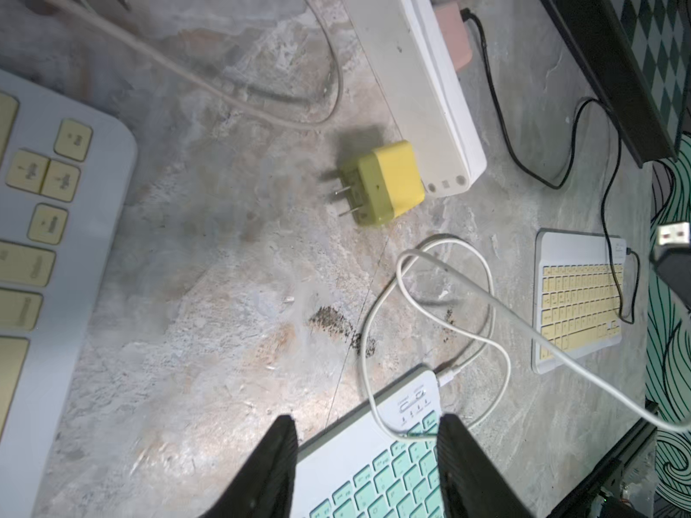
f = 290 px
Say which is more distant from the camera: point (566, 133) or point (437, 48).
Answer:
In this photo, of point (566, 133) and point (437, 48), the more distant one is point (566, 133).
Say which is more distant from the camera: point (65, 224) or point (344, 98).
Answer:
In this photo, of point (65, 224) and point (344, 98), the more distant one is point (344, 98).
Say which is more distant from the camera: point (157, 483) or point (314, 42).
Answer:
In this photo, of point (157, 483) and point (314, 42), the more distant one is point (314, 42).
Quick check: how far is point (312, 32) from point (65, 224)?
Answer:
The actual distance between point (312, 32) and point (65, 224) is close to 0.160 m.
